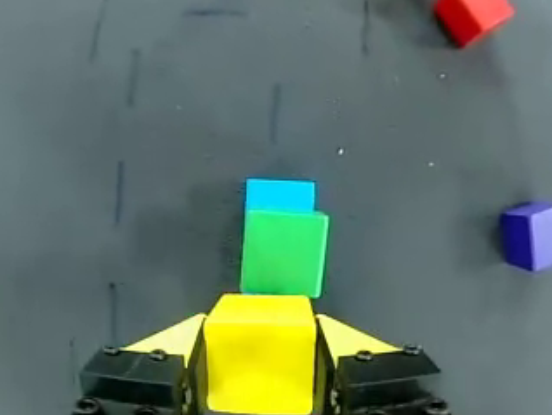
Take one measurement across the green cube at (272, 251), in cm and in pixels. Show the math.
Real span ~ 2.9 cm
Opposite edges: (244, 250), (324, 255)
Span in pixels = sqrt((324 - 244)**2 + (255 - 250)**2) = 80 px
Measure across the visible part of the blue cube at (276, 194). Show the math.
Real span ~ 3.0 cm
Opposite edges: (245, 194), (314, 196)
Span in pixels = sqrt((314 - 245)**2 + (196 - 194)**2) = 69 px
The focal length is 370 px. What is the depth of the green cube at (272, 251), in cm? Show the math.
Distance = focal length * real span / span in pixels = 370 * 2.9 / 80 = 13.4 cm
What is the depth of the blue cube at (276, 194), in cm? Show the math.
Distance = focal length * real span / span in pixels = 370 * 3.0 / 69 = 16.1 cm
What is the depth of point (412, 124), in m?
0.18
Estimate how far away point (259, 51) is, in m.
0.19
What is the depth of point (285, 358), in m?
0.10
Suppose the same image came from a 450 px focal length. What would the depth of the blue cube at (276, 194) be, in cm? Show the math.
Distance = focal length * real span / span in pixels = 450 * 3.0 / 69 = 19.6 cm
